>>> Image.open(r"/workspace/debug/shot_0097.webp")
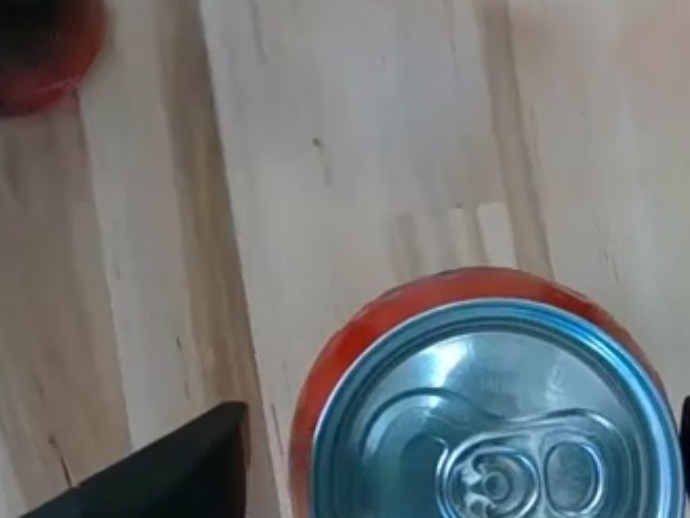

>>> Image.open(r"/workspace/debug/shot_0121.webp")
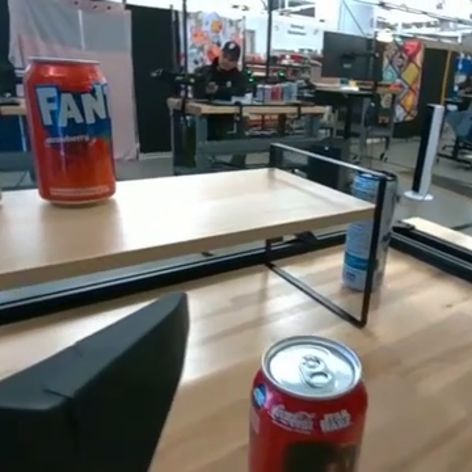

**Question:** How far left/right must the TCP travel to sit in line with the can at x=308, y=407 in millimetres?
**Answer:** Left by 3 millimeters.

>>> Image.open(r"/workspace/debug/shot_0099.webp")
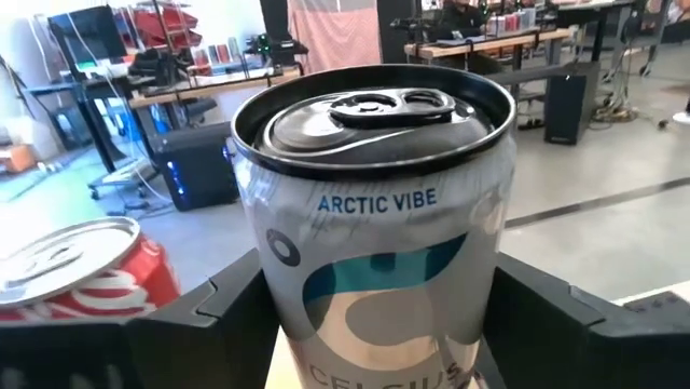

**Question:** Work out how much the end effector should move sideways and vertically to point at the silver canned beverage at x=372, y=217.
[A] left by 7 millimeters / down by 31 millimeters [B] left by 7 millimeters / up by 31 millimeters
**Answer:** [B] left by 7 millimeters / up by 31 millimeters

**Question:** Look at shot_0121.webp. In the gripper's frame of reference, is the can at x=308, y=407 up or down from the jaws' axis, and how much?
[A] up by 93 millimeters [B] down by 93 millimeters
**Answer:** [B] down by 93 millimeters

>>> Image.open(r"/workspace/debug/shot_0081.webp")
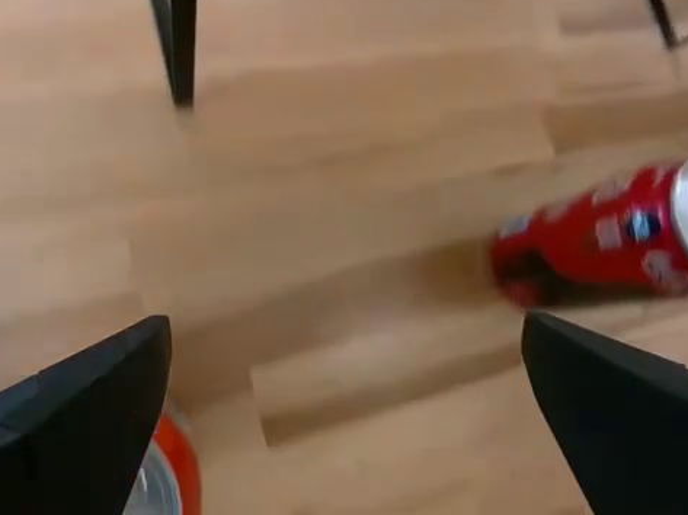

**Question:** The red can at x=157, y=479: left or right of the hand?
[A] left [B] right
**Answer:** [A] left

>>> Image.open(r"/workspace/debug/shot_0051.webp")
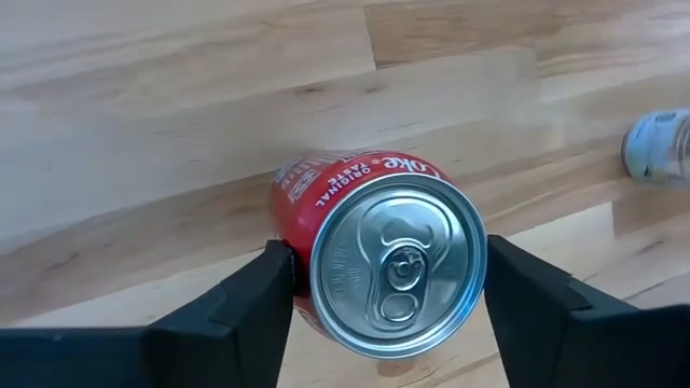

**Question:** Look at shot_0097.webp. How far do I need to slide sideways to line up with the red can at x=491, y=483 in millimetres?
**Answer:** Right by 3 millimeters.

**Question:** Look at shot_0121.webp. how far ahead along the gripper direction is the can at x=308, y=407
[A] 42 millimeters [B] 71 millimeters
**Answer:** [B] 71 millimeters

